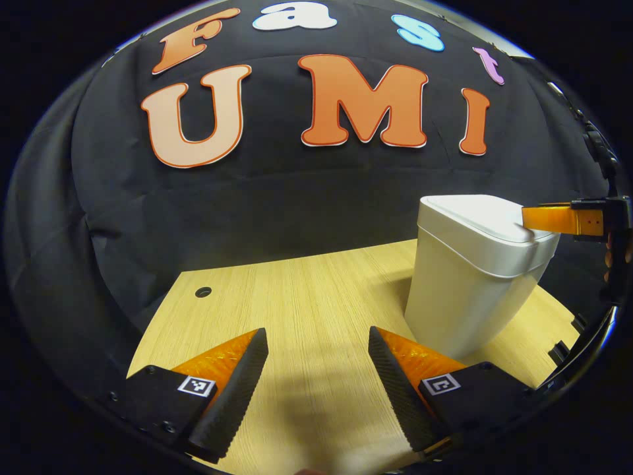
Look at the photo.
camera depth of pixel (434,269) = 11.7 inches
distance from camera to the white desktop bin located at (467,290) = 8.4 inches
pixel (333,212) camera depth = 23.6 inches
